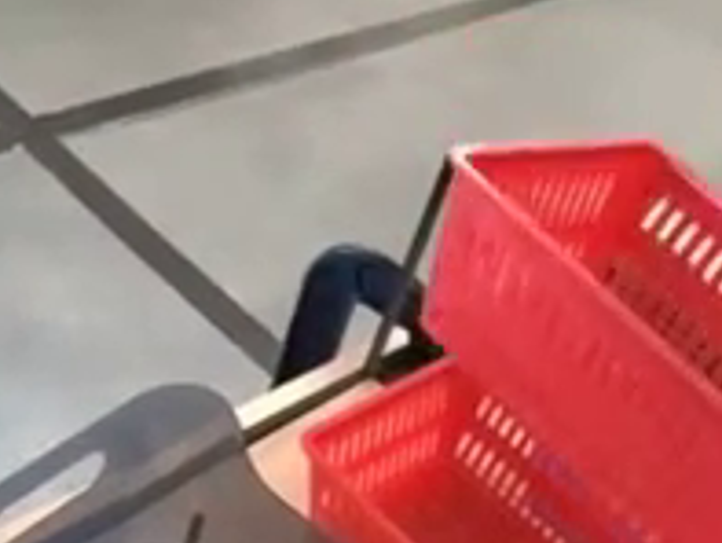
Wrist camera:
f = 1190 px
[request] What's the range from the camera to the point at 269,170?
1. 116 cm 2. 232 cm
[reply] 2
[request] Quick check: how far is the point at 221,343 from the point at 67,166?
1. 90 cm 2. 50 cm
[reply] 2
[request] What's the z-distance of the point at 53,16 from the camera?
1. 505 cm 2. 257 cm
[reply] 2
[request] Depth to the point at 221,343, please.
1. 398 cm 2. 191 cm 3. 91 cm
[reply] 2
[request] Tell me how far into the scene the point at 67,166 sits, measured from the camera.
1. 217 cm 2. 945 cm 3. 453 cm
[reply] 1
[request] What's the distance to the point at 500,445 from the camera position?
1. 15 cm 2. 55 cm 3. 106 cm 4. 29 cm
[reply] 2
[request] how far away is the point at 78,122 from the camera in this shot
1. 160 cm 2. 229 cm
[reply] 2
